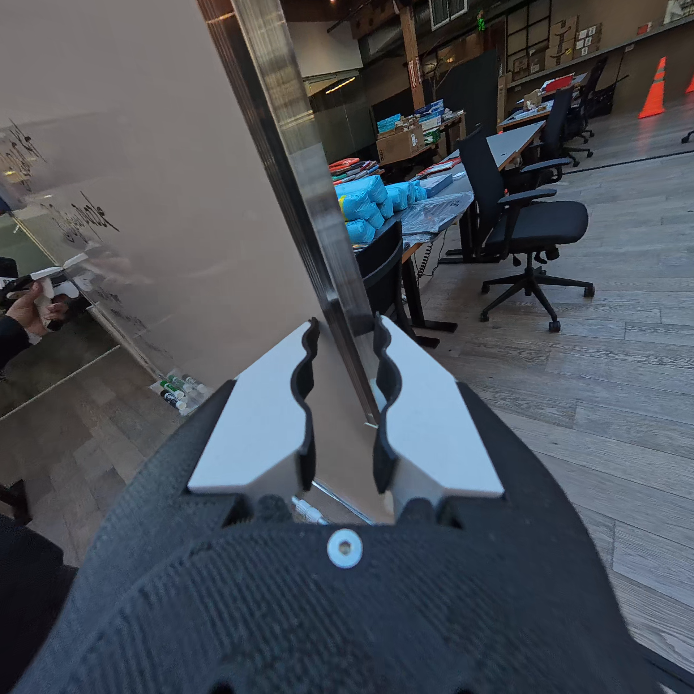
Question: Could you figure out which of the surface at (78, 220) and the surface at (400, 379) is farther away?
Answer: The surface at (78, 220).

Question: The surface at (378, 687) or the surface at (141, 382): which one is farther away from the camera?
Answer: The surface at (141, 382).

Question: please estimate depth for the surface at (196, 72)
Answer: Approximately 3.9 in.

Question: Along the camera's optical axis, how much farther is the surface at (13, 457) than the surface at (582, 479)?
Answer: Approximately 59.7 in.

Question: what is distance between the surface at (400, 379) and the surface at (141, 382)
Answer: Approximately 141.3 in.

